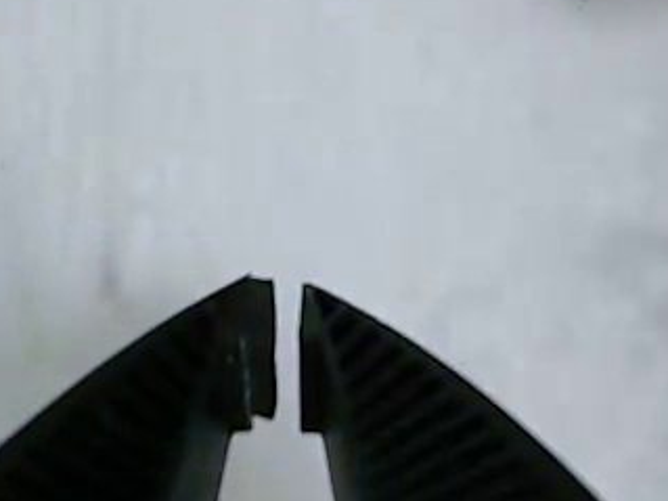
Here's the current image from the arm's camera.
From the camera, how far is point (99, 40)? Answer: It's roughly 206 millimeters from the lens.
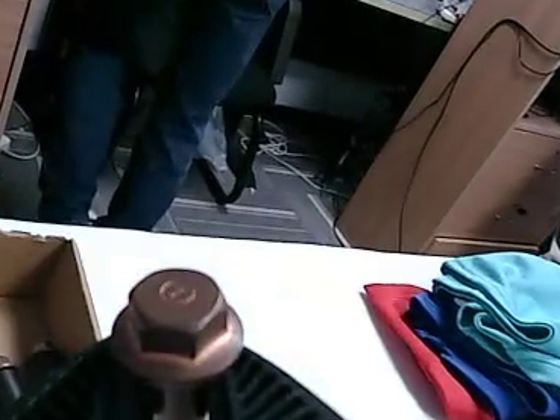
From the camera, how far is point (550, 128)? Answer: It's roughly 2036 millimeters from the lens.
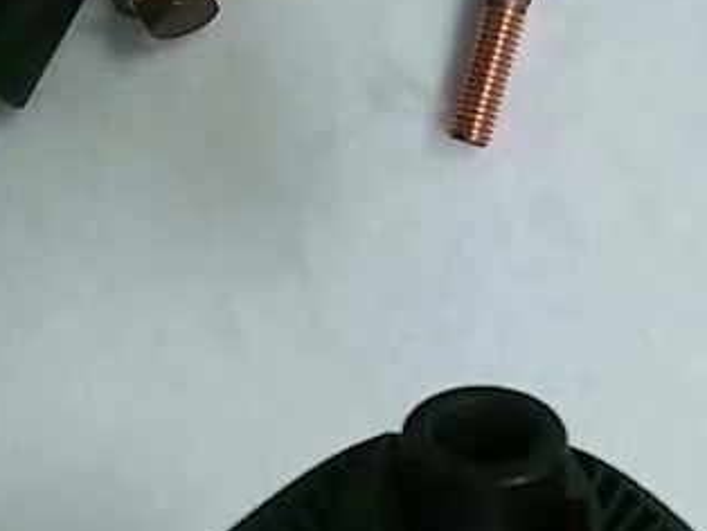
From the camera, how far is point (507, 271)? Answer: It's roughly 211 millimeters from the lens.
